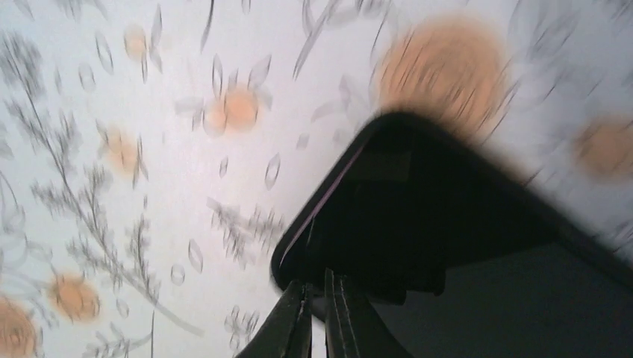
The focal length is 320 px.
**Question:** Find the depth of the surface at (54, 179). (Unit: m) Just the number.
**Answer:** 0.122

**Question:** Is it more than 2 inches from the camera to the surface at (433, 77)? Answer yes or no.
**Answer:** Yes.

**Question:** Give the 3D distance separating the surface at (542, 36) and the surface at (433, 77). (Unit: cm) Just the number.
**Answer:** 3.3

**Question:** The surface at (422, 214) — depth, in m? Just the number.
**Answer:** 0.105

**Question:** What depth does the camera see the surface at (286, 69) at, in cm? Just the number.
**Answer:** 10.5

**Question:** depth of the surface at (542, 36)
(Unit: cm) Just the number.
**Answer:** 9.4

